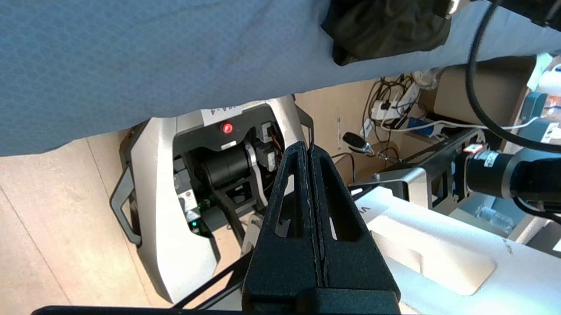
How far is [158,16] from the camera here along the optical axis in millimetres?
248

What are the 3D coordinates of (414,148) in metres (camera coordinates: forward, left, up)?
(1.605, -0.735, 0.076)

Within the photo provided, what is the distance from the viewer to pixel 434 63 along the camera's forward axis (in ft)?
1.859

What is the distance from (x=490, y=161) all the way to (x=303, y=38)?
0.426m

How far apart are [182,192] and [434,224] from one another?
22.00 inches

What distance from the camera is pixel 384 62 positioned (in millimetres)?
459

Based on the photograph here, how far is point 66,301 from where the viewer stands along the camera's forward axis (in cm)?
86.4

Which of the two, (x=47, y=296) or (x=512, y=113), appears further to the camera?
(x=512, y=113)

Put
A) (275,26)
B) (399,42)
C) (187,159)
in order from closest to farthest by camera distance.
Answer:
(275,26) < (399,42) < (187,159)

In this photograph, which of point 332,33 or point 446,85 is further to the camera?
point 446,85

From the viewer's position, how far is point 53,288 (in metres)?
0.829

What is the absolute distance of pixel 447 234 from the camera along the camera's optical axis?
333 millimetres

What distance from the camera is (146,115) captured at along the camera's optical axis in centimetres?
29.2

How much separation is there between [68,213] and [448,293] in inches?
35.25

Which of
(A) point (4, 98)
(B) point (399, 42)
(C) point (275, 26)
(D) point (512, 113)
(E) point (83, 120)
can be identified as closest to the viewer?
(A) point (4, 98)

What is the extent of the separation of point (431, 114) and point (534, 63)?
49.3 centimetres

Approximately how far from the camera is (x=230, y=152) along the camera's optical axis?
0.776 metres

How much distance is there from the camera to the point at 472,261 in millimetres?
305

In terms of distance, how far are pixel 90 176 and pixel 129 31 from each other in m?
0.676

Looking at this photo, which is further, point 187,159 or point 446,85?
point 446,85

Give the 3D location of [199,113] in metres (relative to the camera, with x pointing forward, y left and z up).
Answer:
(0.634, 0.185, 0.107)

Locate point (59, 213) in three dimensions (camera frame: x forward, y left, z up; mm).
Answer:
(758, 599, -138)

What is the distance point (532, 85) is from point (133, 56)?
143.9cm
